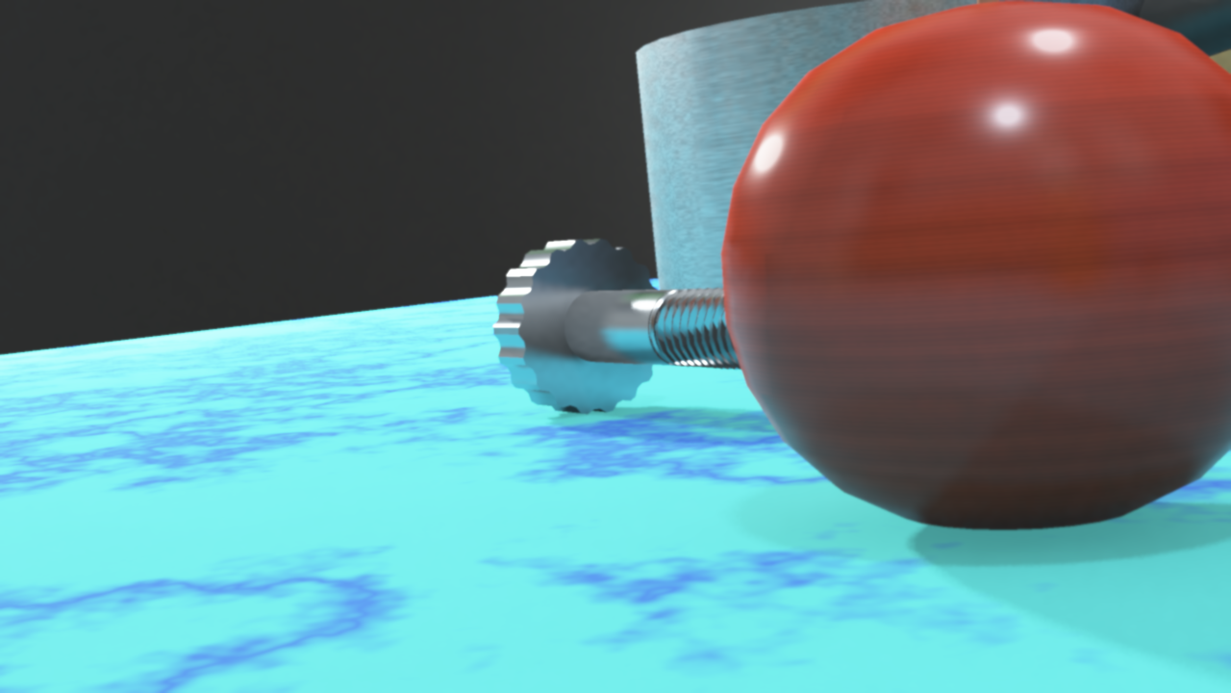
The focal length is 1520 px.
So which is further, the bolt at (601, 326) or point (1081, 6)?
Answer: The bolt at (601, 326).
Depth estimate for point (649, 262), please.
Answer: 3.205 m.
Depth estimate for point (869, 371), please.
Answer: 0.160 m.
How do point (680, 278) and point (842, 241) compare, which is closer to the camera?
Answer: Point (842, 241).
